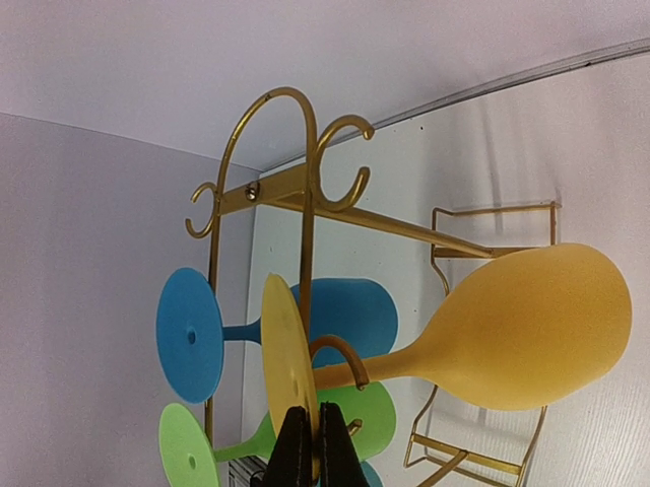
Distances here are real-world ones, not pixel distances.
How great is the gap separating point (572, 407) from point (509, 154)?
305 mm

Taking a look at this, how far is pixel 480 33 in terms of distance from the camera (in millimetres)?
326

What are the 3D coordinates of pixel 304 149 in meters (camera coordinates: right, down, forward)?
(-0.029, -0.200, 0.722)

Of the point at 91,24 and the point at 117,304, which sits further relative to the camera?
the point at 117,304

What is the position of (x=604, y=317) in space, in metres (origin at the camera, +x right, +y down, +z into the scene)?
(0.157, 0.040, 0.144)

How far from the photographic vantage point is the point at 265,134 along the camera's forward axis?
663 millimetres

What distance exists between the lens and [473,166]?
1.368ft

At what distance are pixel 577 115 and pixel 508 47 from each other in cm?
11.7

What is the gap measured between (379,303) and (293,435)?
20.1 cm

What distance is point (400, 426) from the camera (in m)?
0.448

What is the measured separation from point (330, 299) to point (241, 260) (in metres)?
0.630

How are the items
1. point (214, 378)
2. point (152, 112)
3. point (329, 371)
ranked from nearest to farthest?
point (329, 371) → point (214, 378) → point (152, 112)

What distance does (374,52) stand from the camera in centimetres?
39.3

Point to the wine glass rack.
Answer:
[305,193]

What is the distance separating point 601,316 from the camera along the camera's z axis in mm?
144

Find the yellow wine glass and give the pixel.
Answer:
(528, 325)

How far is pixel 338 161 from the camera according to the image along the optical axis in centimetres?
63.1

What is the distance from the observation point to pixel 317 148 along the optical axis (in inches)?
5.00

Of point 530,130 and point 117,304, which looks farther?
point 117,304
